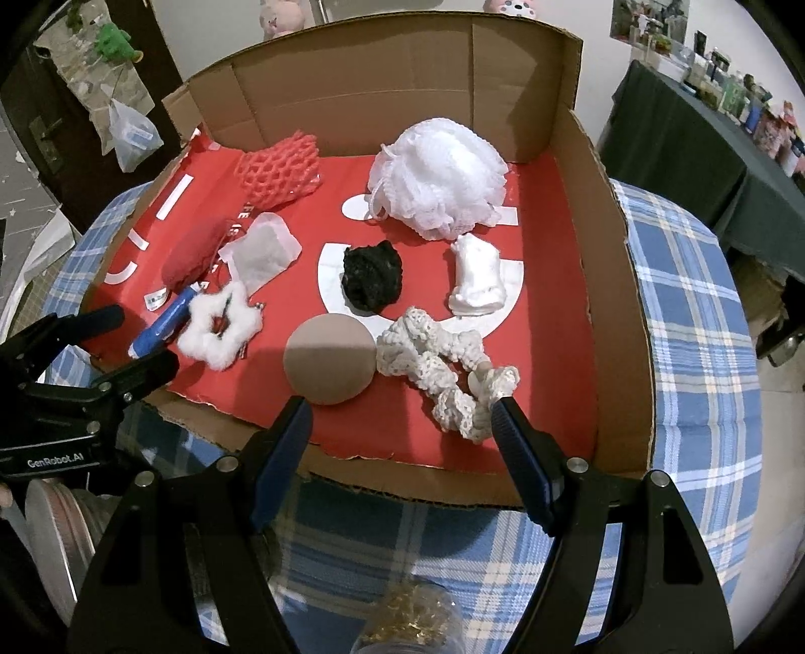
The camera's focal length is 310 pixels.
Relative to the black scrunchie at (373, 268), the cardboard box at (350, 82) is, in the camera's directions, 2.7 centimetres to the left, 17.3 centimetres up and 4.3 centimetres forward.
The cardboard box at (350, 82) is the target; the vertical direction the tan round sponge needs to travel in the image is up.
compared to the blue roll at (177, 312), the cardboard box at (350, 82) is more to the right in this shot.
The cardboard box at (350, 82) is the target; the vertical direction the blue roll needs to travel in the image is up.
Left/right direction to push the tan round sponge to the blue roll: left.
